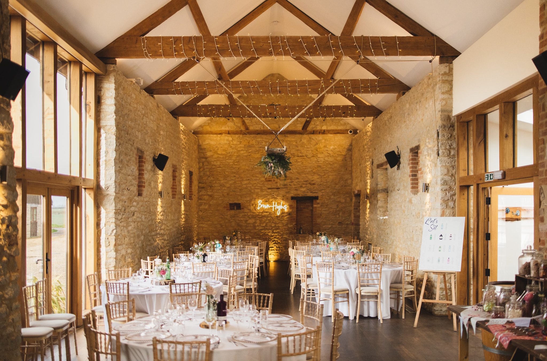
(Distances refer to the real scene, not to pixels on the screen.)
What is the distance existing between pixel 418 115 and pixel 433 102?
0.77m

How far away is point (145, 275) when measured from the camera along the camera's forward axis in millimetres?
6316

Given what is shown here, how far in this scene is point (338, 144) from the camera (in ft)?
48.6

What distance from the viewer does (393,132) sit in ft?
32.5

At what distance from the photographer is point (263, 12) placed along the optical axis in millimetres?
9000

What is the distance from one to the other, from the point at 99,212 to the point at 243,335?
434 centimetres

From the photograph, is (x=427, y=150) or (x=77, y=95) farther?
(x=427, y=150)

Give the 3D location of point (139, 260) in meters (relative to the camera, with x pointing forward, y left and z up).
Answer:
(7.93, 2.59, -1.55)

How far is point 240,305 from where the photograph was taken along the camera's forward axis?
4.41 metres

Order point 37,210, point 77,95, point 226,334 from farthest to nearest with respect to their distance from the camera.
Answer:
point 77,95
point 37,210
point 226,334

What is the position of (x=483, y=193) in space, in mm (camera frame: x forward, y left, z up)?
(6367, -3268, -201)

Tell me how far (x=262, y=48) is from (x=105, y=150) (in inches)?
122

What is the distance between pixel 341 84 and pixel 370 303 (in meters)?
4.97

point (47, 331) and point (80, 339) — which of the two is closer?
point (47, 331)

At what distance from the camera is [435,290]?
699 cm

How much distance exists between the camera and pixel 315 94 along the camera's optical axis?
13094 millimetres

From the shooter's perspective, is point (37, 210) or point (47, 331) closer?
point (47, 331)

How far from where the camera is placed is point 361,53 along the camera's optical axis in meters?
6.75

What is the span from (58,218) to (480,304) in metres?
5.57

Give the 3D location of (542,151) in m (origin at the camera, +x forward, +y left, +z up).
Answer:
(4.49, -2.94, 0.32)

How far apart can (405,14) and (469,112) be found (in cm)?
196

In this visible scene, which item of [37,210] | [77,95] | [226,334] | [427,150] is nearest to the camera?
[226,334]

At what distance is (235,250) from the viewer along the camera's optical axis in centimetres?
1059
